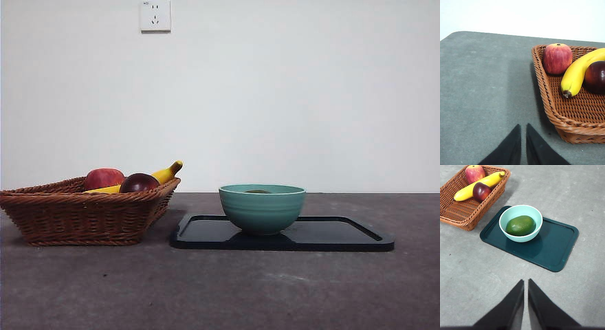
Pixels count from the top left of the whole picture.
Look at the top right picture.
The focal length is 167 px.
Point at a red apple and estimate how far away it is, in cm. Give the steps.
Pixel: (557, 58)
Endpoints: (557, 43), (557, 74)
Size in the image = 74 - 43 = 31 px
Real size ~ 7.2 cm
Distance from the camera = focal length * real size / size in the image = 167 * 7.2 / 31 = 38.8 cm
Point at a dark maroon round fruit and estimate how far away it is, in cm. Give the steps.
Pixel: (602, 76)
Endpoints: (600, 93), (603, 61)
Size in the image = sqrt((603 - 600)**2 + (93 - 61)**2) = 32 px
Real size ~ 6.5 cm
Distance from the camera = focal length * real size / size in the image = 167 * 6.5 / 32 = 33.9 cm
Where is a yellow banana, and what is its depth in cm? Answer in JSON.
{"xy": [583, 67], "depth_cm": 36.2}
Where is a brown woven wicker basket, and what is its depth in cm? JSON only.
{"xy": [594, 125], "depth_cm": 20.6}
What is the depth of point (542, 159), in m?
0.08
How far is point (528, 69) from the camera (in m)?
0.45
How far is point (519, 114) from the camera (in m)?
0.30
